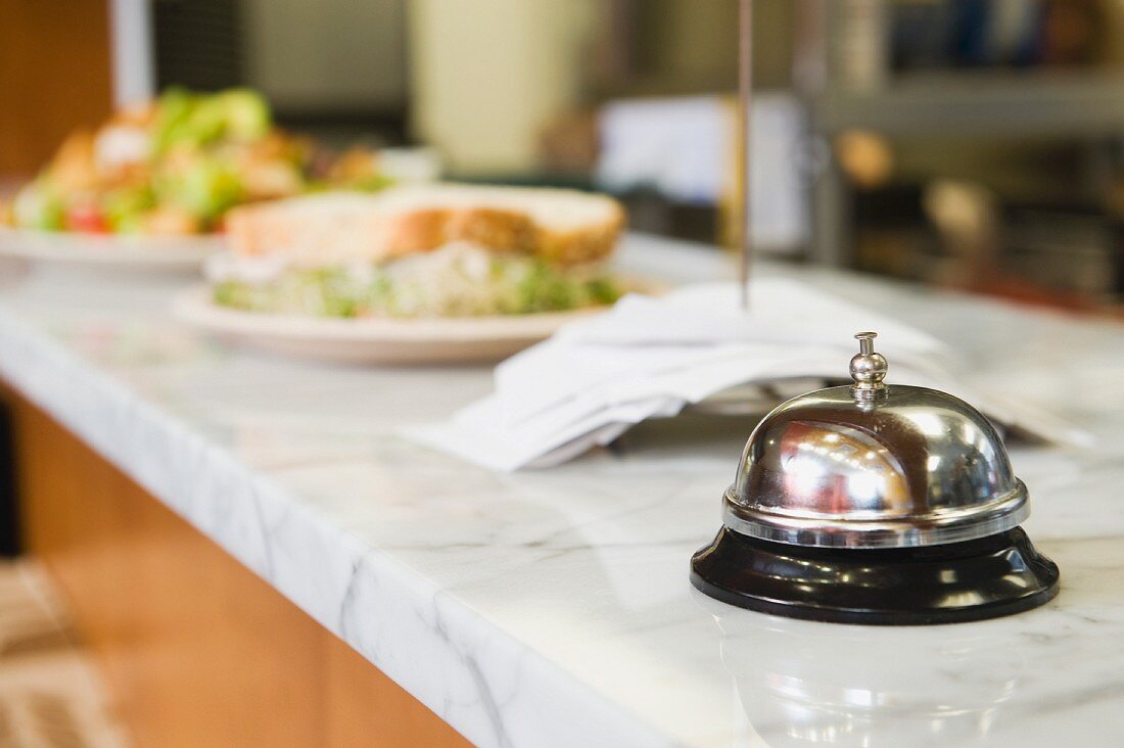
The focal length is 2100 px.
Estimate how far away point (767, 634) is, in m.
0.577
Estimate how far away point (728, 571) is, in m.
0.596
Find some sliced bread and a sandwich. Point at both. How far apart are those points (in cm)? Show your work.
Sliced bread: at (429, 224), depth: about 102.3 cm
Sandwich: at (420, 254), depth: about 101.5 cm
Difference in the image plane: about 1.6 cm
Depth difference = 102.3 - 101.5 = 0.8 cm
Straight-line distance = sqrt(difference in the image plane^2 + depth difference^2) = sqrt(1.6^2 + 0.8^2) = 1.8 cm
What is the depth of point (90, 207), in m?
1.303
